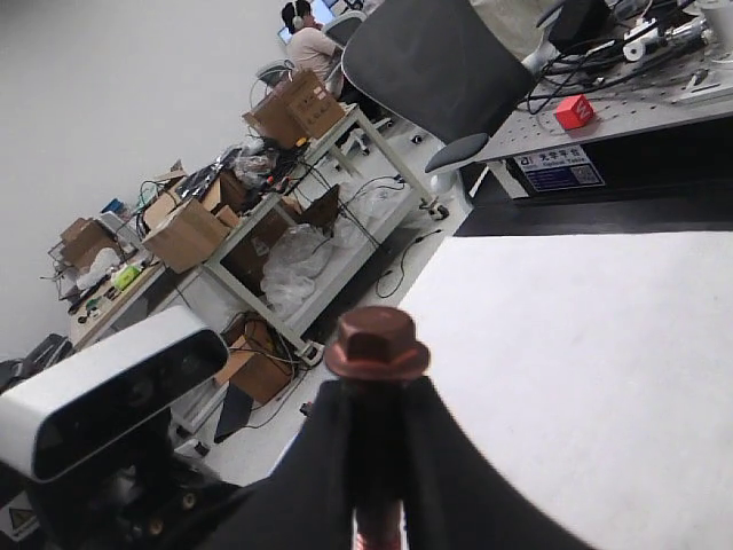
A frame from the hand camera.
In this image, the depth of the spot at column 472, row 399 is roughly 56 cm.
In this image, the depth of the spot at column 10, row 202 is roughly 306 cm.
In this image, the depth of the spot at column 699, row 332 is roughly 45 cm.
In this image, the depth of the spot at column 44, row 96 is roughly 307 cm.
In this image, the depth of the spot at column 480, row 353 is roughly 60 cm.
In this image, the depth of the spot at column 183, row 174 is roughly 263 cm.
